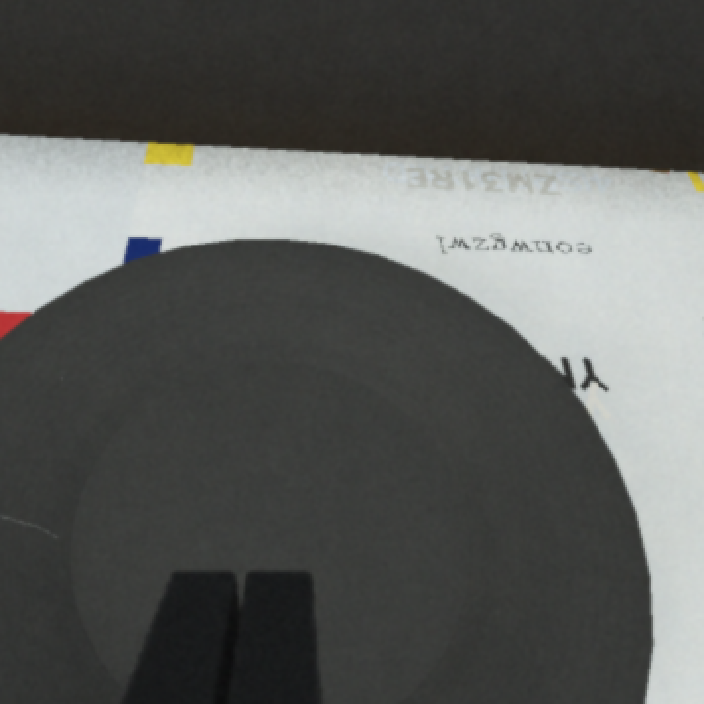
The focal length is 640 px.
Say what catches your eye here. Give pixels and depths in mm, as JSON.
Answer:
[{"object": "plate", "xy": [271, 466], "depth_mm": 155}]

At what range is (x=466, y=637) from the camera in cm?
13.7

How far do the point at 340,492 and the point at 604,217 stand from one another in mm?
141

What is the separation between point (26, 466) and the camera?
0.460 feet

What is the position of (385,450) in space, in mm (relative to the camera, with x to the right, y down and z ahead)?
(8, 25, 161)

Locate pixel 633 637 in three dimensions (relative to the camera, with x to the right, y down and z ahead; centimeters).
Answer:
(5.6, 5.7, 13.2)

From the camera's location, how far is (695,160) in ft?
0.97

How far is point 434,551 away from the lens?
14.8cm

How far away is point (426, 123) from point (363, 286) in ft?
0.40

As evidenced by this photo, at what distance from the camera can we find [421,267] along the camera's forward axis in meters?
0.20

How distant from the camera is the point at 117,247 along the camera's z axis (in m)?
0.20

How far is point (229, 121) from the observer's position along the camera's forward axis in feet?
0.87

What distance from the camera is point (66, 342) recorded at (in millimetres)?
157
